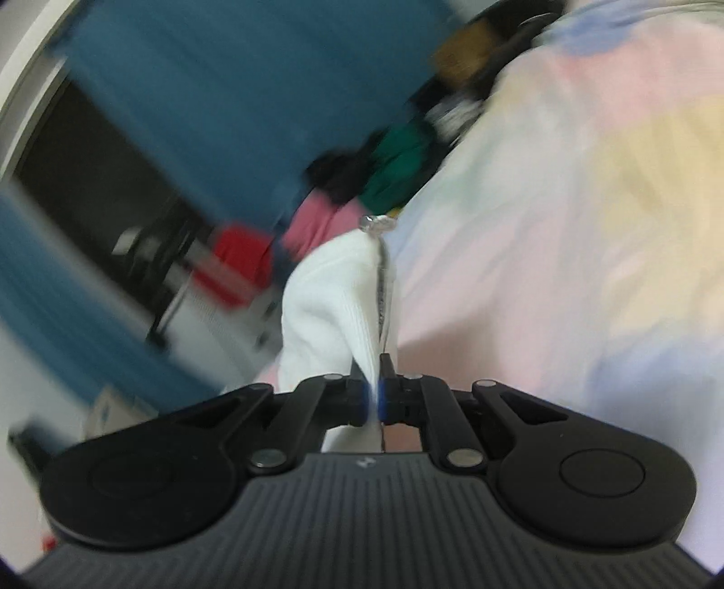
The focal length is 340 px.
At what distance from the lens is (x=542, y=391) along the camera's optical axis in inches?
8.52

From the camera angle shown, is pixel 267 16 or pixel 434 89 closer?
pixel 267 16

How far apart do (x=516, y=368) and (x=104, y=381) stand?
6.864 ft

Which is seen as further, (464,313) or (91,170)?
(91,170)

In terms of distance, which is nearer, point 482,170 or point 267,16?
point 482,170

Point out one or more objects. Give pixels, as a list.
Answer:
- white garment (335, 299)

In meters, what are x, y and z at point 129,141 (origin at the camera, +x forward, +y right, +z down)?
(1.297, -1.233, -0.727)

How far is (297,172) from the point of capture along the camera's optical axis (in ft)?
4.87

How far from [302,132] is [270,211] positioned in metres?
0.40

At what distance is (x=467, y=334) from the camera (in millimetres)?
313

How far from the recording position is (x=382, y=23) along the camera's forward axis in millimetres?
1342

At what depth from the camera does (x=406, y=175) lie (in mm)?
1050

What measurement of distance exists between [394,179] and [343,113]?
632 millimetres

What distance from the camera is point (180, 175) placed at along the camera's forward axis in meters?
1.30

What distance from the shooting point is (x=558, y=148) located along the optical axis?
0.37 meters

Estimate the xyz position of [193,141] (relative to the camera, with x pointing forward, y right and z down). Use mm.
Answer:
(1282, -795, -637)

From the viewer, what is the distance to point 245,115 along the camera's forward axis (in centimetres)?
133.2

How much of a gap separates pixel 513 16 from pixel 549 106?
1124mm
